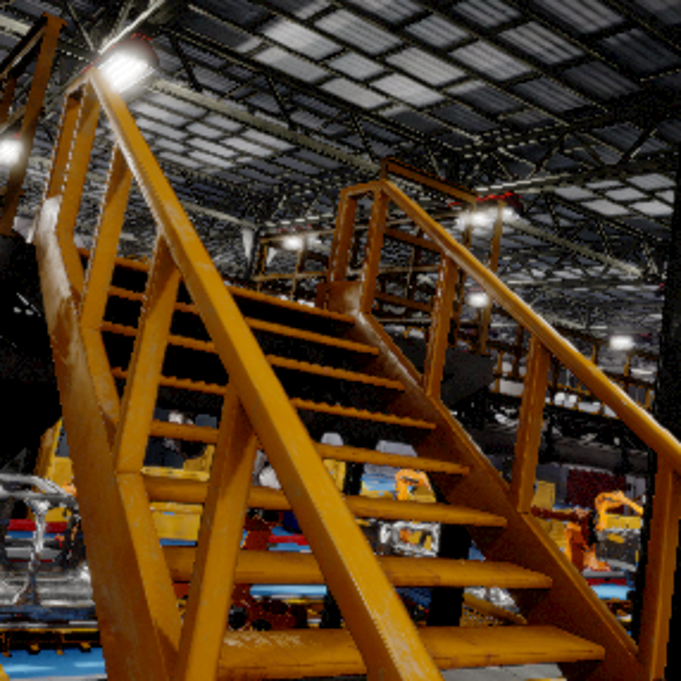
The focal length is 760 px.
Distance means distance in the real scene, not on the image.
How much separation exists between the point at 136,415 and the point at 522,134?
13.0 meters

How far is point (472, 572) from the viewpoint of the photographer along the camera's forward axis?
3.46 m

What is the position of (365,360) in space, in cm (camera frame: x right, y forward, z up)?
(15, 507, -11)

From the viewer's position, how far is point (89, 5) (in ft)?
38.5

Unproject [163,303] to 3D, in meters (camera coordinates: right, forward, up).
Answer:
(-0.65, 2.74, 0.15)

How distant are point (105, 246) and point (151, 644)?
1799 millimetres

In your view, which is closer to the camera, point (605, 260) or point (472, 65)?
point (472, 65)

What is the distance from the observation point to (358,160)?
14270 mm

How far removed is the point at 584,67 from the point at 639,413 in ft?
30.8

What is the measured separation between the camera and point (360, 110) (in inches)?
561

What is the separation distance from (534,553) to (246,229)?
61.0 feet

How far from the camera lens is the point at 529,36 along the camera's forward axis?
10.7m

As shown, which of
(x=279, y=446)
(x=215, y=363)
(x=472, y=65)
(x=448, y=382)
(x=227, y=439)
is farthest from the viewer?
(x=472, y=65)

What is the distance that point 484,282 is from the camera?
14.3 ft

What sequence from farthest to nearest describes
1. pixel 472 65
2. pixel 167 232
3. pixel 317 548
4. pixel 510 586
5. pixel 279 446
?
pixel 472 65 → pixel 510 586 → pixel 167 232 → pixel 279 446 → pixel 317 548

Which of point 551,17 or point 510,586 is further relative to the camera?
point 551,17

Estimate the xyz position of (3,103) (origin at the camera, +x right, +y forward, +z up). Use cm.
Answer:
(-231, 496, 163)

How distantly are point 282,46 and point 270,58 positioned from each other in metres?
0.68

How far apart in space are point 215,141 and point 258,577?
16041mm

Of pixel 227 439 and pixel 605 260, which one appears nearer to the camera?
pixel 227 439

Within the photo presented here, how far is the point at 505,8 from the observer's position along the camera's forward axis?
33.0 feet

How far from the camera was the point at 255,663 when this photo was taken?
95.4 inches

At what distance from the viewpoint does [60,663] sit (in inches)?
368
